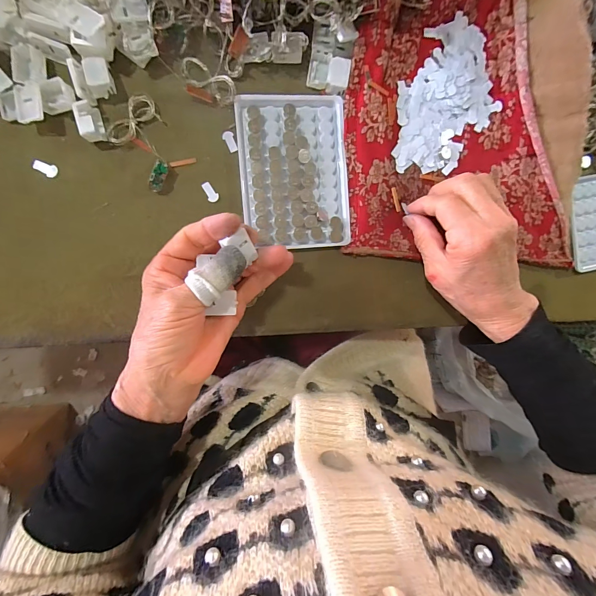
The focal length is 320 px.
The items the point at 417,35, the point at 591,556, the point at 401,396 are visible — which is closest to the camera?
the point at 591,556

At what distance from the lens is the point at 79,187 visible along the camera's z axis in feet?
0.863

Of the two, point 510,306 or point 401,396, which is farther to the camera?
point 401,396

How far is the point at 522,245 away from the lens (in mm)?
308

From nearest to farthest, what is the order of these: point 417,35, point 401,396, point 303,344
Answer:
1. point 417,35
2. point 401,396
3. point 303,344

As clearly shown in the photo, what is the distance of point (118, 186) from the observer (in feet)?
0.874

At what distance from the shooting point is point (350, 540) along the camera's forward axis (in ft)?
0.479

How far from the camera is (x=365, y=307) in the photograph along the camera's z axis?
30.2 cm

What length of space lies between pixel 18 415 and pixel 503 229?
106.3cm

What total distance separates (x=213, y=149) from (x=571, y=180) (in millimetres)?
326

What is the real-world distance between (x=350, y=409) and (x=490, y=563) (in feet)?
0.357

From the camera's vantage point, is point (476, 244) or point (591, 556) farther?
point (476, 244)

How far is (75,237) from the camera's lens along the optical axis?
0.860 feet

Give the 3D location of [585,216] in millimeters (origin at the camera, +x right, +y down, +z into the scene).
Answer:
(288, -82, 322)

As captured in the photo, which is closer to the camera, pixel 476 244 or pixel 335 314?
pixel 476 244

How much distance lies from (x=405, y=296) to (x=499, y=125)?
0.179 metres

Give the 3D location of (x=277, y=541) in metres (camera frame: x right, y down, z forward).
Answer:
(-0.010, 0.122, 0.160)

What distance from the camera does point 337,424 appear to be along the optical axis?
0.750 ft

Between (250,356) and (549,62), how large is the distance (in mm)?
392

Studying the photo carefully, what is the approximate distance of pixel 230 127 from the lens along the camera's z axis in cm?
27.3

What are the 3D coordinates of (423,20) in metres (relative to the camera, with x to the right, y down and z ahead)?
(0.107, -0.235, 0.272)

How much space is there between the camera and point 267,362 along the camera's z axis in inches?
13.76

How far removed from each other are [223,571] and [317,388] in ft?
0.576
